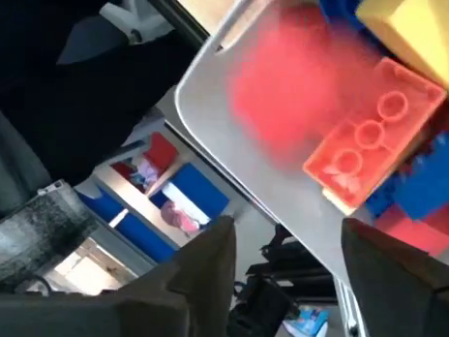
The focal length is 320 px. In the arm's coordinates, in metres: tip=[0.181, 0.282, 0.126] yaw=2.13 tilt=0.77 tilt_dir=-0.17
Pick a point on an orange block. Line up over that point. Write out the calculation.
Orange block: at (355, 159)
Where the gripper would land: (372, 111)
Error right in the image ~ 0.002 m
Error up in the image ~ -0.020 m
Image right, in the arm's axes = (cos(yaw), sin(yaw)) = (cos(2.13), sin(2.13)) = (-0.531, 0.848)
Image up, in the arm's axes = (-sin(yaw), cos(yaw)) = (-0.848, -0.531)
Move = error right * image right + error up * image up = 0.002 * (-0.531, 0.848) + (-0.020) * (-0.848, -0.531) = (0.016, 0.012) m
Goal = tip + move = (0.181, 0.282) + (0.016, 0.012) = (0.197, 0.294) m
Length of the move = sqrt(0.016**2 + 0.012**2) = 0.02000 m
Lined up before the move (within 0.02 m)? 0.02000 >= 0.02, so no
